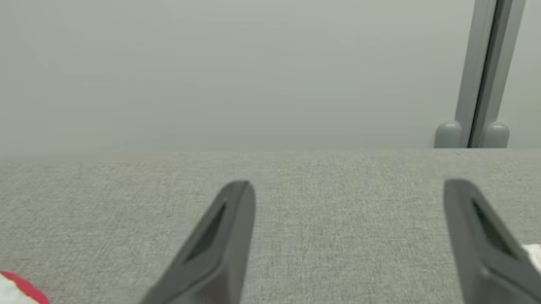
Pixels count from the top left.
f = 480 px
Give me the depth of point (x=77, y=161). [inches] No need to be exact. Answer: 16
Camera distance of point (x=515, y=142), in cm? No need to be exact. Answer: 70
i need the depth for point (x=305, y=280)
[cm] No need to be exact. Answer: 24
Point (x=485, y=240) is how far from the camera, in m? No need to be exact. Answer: 0.08
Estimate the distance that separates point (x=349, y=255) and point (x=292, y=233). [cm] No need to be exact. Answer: 4
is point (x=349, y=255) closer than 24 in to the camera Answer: yes
